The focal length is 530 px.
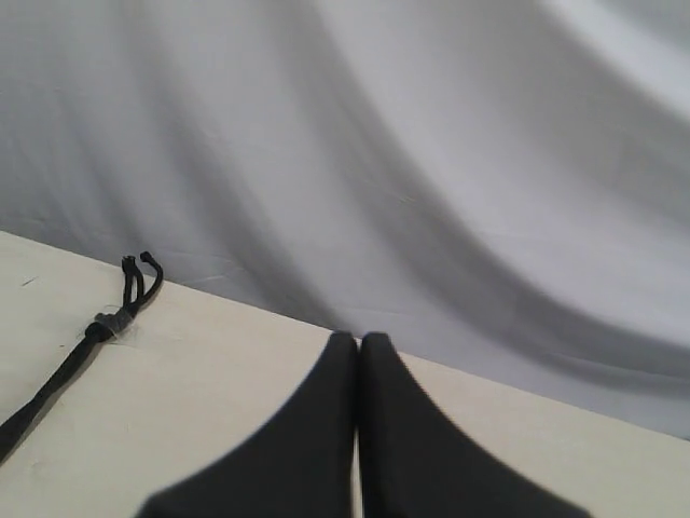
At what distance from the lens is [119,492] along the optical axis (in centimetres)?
42.9

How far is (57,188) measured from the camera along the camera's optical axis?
3.384 feet

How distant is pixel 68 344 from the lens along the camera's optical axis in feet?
1.79

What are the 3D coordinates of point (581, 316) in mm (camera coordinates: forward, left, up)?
(926, -410, -135)

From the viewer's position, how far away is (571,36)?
0.75m

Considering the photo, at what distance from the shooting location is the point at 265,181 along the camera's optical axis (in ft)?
3.12

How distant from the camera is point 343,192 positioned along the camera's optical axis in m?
0.94

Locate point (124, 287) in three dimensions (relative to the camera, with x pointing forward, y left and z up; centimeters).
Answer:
(63.8, 26.2, -5.8)

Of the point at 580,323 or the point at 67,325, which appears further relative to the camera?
the point at 580,323

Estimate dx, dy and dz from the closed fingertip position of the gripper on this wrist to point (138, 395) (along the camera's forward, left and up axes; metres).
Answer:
(0.394, 0.199, -0.117)

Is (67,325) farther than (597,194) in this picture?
No

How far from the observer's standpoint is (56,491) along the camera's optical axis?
41.5 cm

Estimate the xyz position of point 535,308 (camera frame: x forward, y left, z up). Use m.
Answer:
(0.943, -0.337, -0.123)

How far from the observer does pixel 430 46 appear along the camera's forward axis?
797mm

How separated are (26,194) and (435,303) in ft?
2.70

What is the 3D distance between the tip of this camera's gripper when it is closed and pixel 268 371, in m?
0.49

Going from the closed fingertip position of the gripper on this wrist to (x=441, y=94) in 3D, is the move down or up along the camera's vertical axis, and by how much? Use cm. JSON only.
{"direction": "up", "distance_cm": 25.7}

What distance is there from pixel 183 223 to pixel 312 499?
100.7cm

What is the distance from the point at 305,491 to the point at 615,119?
0.86m

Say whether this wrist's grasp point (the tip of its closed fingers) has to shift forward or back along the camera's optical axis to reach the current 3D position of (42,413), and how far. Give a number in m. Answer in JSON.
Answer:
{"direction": "forward", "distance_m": 0.350}

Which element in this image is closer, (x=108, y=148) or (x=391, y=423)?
(x=391, y=423)

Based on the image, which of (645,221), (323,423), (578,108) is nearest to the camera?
(323,423)

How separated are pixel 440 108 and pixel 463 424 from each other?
475 mm

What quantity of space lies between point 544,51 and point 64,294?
2.317ft

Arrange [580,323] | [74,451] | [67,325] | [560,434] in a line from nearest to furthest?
[74,451], [67,325], [560,434], [580,323]

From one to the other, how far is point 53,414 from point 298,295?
1.922 feet

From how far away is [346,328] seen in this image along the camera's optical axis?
104.4 cm
